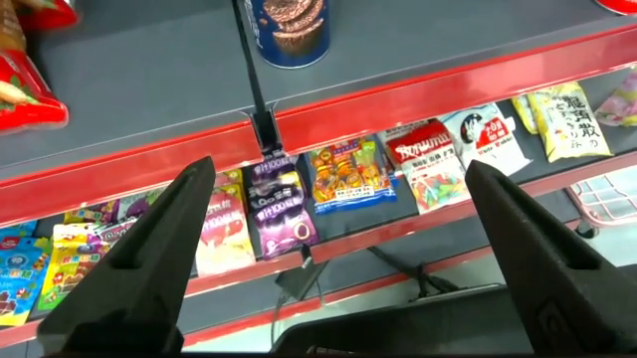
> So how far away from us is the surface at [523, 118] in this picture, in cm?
about 72.8 centimetres
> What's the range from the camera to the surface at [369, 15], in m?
about 0.305 metres
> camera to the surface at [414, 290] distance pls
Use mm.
about 1013 millimetres
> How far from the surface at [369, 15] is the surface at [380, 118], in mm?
about 105 millimetres
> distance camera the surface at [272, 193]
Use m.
about 0.668 metres
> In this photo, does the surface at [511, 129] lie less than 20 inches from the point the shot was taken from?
no
